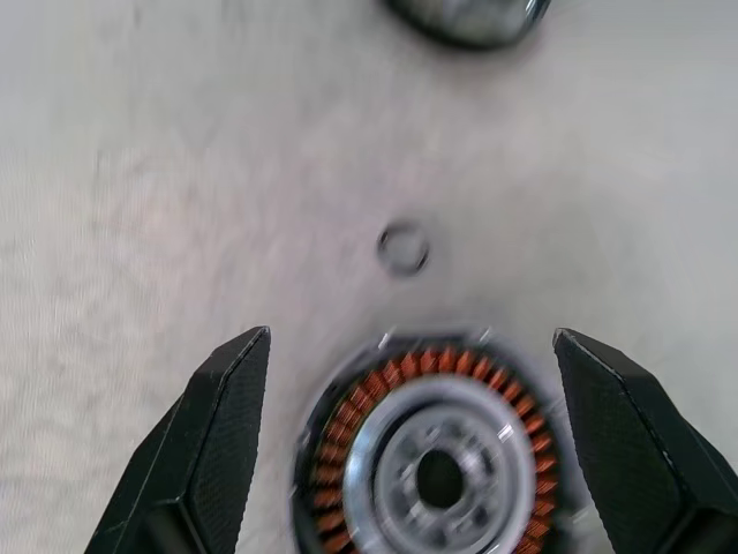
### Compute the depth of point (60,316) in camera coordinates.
139mm.

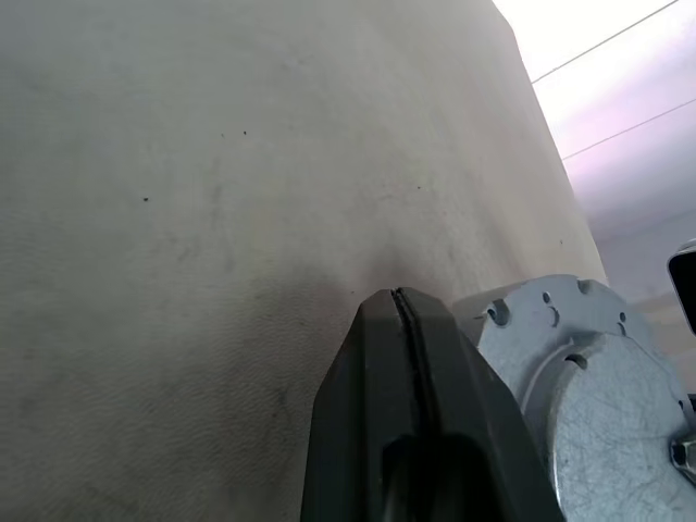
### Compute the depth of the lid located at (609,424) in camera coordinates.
89mm.

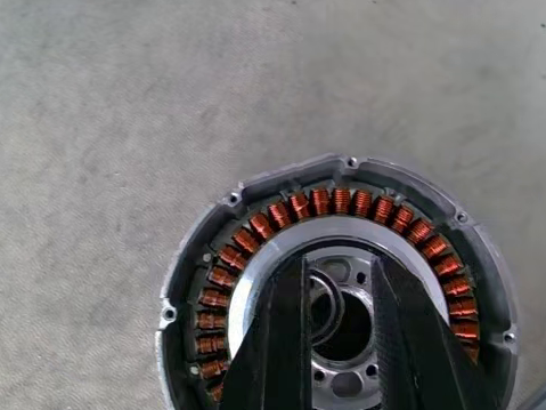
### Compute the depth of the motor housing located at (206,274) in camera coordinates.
124mm.

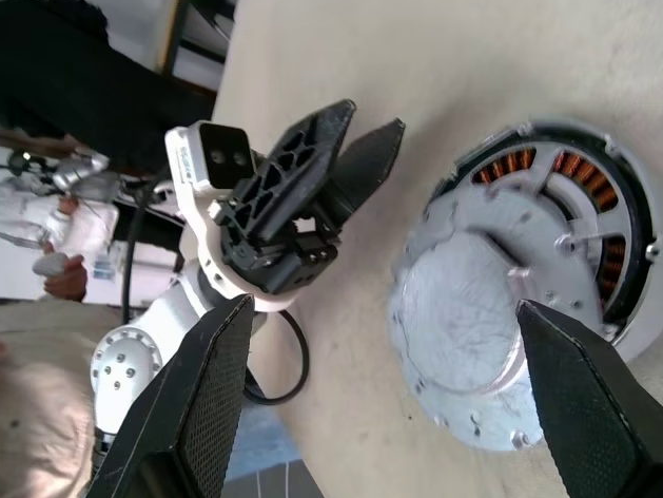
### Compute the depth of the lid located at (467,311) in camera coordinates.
135mm.

